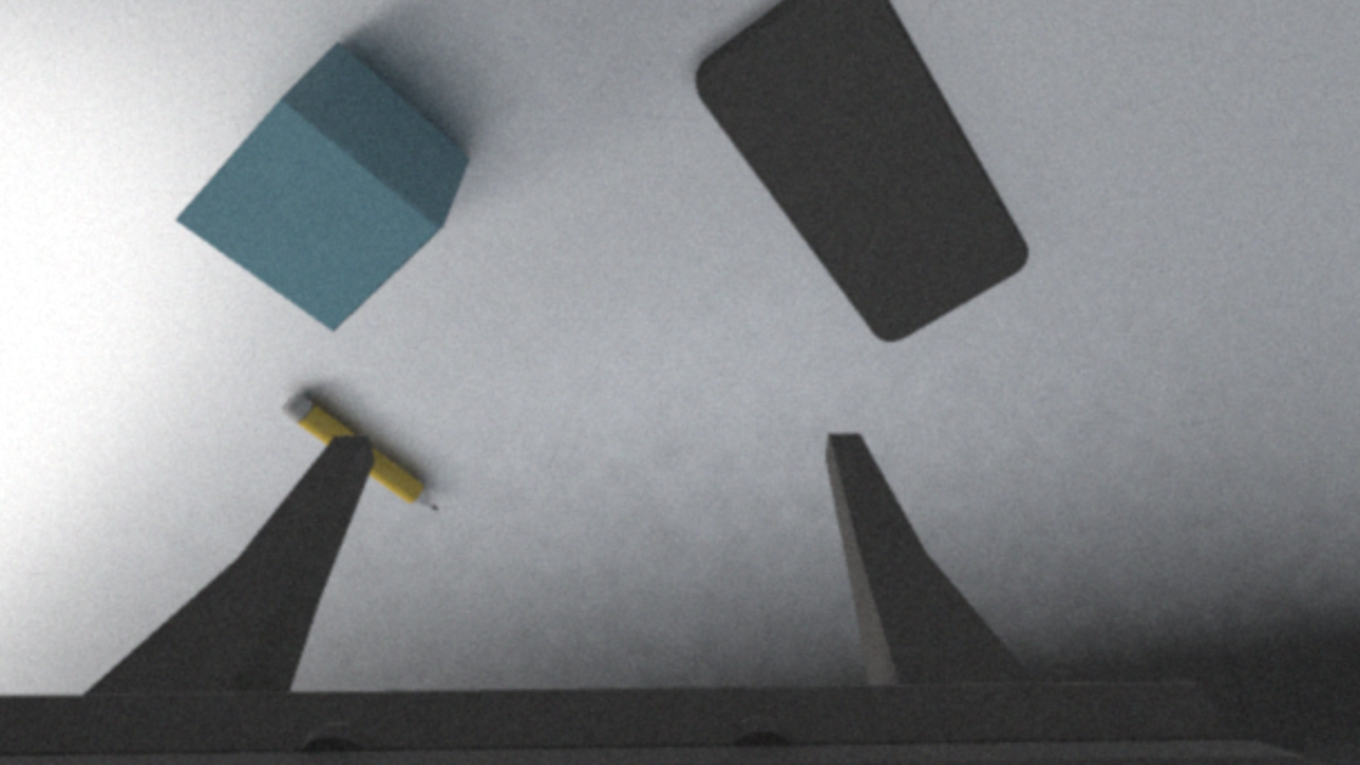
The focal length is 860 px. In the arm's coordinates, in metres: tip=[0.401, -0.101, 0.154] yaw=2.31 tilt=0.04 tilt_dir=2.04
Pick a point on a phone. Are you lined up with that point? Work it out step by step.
Phone: pixel (862, 153)
Going straight down, the gripper lands at: (619, 26)
Error right in the picture ≈ 0.088 m
Error up in the picture ≈ -0.043 m
Picture right, in the arm's axes = (cos(yaw), sin(yaw)) = (cos(2.31), sin(2.31)) = (-0.674, 0.739)
Picture up, in the arm's axes = (-sin(yaw), cos(yaw)) = (-0.739, -0.674)
Move = error right * picture right + error up * picture up = 0.088 * (-0.674, 0.739) + (-0.043) * (-0.739, -0.674) = (-0.028, 0.094) m
New position = tip + move = (0.401, -0.101) + (-0.028, 0.094) = (0.373, -0.007) m
Distance to move = sqrt((-0.028)^2 + 0.094^2) = 0.098 m
Lined up (within 0.02 m)? 0.098 >= 0.02, so no
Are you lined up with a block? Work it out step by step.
Block: pixel (329, 191)
Going straight down, the gripper lands at: (619, 26)
Error right in the picture ≈ -0.089 m
Error up in the picture ≈ -0.034 m
Picture right, in the arm's axes = (cos(yaw), sin(yaw)) = (cos(2.31), sin(2.31)) = (-0.674, 0.739)
Picture up, in the arm's axes = (-sin(yaw), cos(yaw)) = (-0.739, -0.674)
Move = error right * picture right + error up * picture up = -0.089 * (-0.674, 0.739) + (-0.034) * (-0.739, -0.674) = (0.085, -0.043) m
New position = tip + move = (0.401, -0.101) + (0.085, -0.043) = (0.486, -0.144) m
Distance to move = sqrt(0.085^2 + (-0.043)^2) = 0.095 m
Lined up (within 0.02 m)? 0.095 >= 0.02, so no
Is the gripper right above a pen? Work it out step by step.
Pen: pixel (383, 464)
Going straight down, the gripper lands at: (619, 26)
Error right in the picture ≈ -0.114 m
Error up in the picture ≈ -0.191 m
Picture right, in the arm's axes = (cos(yaw), sin(yaw)) = (cos(2.31), sin(2.31)) = (-0.674, 0.739)
Picture up, in the arm's axes = (-sin(yaw), cos(yaw)) = (-0.739, -0.674)
Move = error right * picture right + error up * picture up = -0.114 * (-0.674, 0.739) + (-0.191) * (-0.739, -0.674) = (0.218, 0.044) m
New position = tip + move = (0.401, -0.101) + (0.218, 0.044) = (0.619, -0.057) m
Distance to move = sqrt(0.218^2 + 0.044^2) = 0.222 m
Lined up (within 0.02 m)? 0.222 >= 0.02, so no
